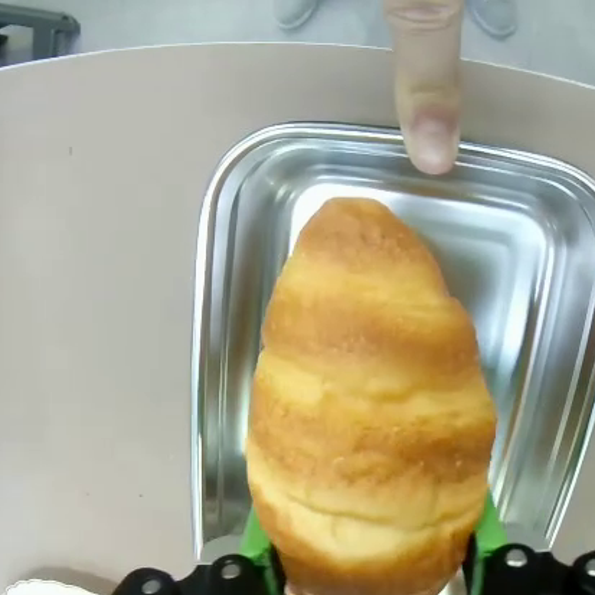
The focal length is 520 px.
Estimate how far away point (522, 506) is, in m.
0.192
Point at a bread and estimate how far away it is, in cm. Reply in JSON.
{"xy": [369, 418], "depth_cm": 10.0}
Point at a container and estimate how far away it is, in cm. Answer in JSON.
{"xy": [582, 360], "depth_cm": 15.3}
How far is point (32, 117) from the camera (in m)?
0.203
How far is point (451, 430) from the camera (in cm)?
10.4
